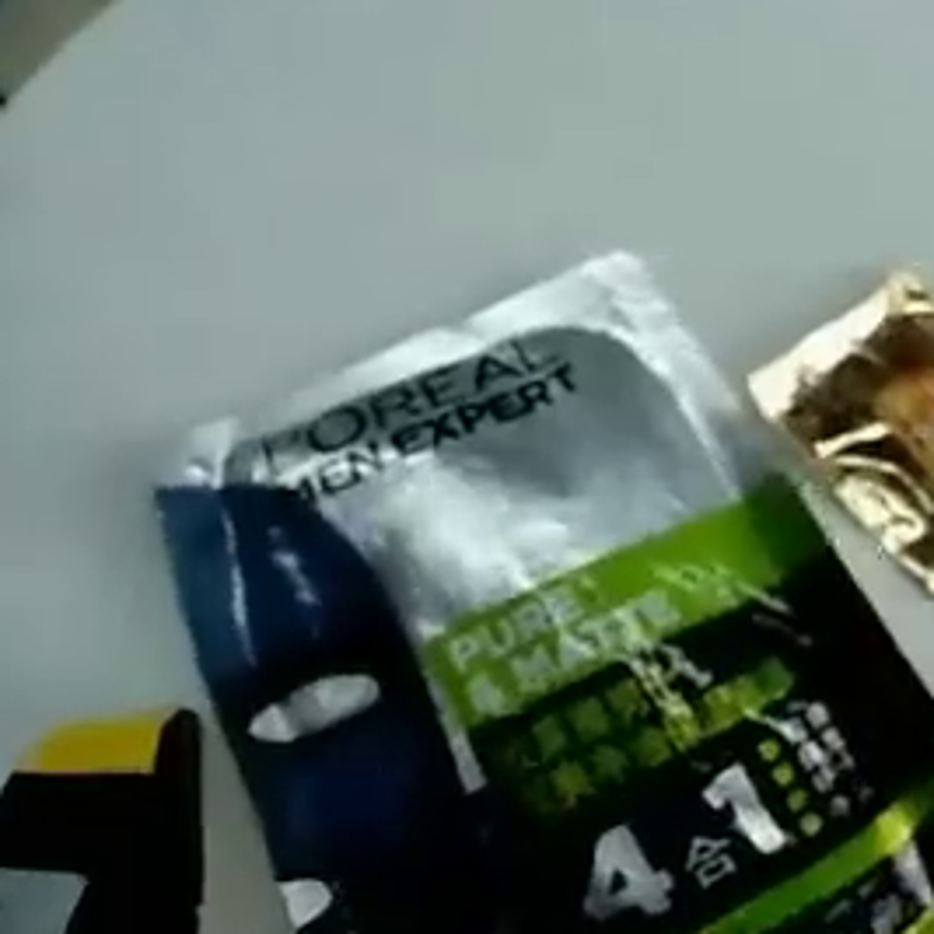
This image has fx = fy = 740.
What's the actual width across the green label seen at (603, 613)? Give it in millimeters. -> Approximately 19 mm.
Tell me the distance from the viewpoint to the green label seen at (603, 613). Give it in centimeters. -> Approximately 13 cm.
